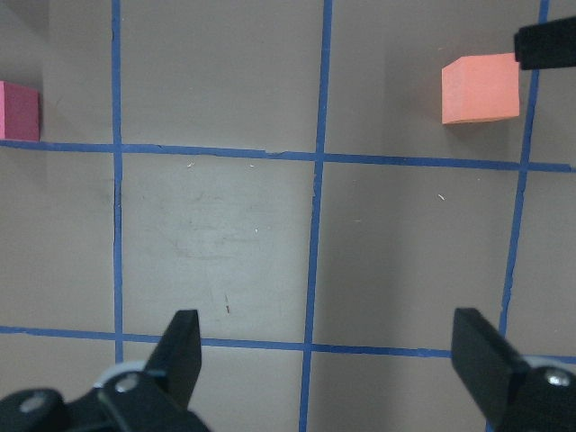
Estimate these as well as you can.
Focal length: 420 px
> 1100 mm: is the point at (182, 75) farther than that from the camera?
no
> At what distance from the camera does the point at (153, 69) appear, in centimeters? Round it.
49 cm
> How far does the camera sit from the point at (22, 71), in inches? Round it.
19 in
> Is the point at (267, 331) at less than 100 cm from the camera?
yes
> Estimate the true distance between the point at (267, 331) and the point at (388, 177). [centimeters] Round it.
24 cm
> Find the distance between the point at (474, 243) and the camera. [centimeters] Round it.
51 cm
